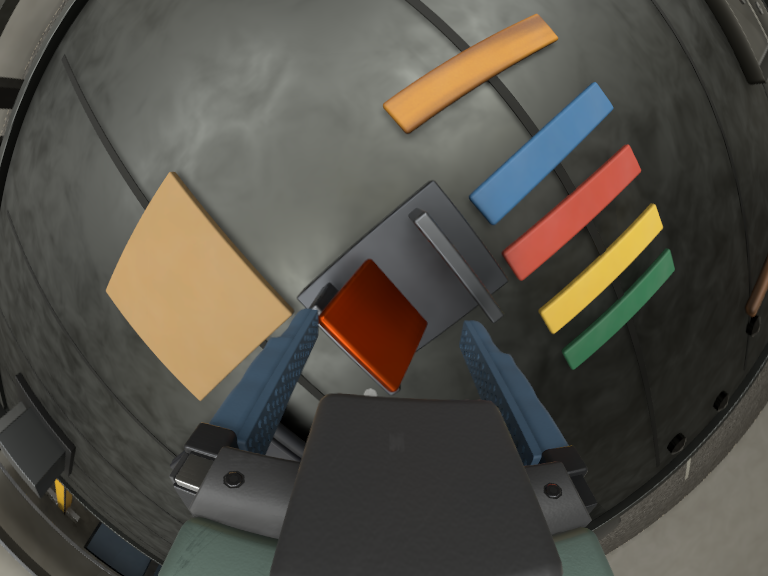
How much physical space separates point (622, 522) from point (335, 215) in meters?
4.509

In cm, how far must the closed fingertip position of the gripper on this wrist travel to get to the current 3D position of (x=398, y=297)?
6.1

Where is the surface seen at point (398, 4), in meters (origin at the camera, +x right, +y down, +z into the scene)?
(0.012, -0.241, 0.176)

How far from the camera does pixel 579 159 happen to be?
0.214 meters

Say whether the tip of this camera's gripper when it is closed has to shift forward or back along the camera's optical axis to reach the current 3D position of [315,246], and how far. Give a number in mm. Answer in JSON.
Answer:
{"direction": "forward", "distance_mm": 77}

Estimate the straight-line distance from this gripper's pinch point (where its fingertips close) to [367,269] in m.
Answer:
0.062

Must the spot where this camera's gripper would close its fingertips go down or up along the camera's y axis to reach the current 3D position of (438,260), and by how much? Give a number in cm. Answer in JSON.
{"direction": "up", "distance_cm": 4.3}

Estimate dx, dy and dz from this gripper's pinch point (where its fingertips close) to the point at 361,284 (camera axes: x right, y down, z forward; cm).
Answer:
(-1.9, -2.5, 3.8)

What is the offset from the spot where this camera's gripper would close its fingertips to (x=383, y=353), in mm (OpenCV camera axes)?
(-4, 20, 27)

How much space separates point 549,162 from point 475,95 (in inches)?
3.23

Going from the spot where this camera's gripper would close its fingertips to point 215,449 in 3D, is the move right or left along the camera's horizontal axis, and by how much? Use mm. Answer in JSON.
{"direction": "left", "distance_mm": 47}

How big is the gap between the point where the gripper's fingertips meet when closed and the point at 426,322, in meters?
0.076

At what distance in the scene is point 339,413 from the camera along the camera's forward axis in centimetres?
4.3

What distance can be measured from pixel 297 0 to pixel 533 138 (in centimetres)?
24.2

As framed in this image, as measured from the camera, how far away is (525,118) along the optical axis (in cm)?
20.3

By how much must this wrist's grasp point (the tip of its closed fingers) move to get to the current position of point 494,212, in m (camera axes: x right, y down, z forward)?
(0.084, -0.083, 0.057)

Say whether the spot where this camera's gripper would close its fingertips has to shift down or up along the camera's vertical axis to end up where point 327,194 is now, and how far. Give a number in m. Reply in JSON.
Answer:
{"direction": "up", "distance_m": 0.098}

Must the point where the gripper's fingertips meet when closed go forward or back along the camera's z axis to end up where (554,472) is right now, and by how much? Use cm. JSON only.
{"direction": "back", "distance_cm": 11.4}

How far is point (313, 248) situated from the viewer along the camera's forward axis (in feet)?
0.803

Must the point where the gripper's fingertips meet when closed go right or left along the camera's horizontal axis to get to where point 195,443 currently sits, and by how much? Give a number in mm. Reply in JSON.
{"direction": "left", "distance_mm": 53}
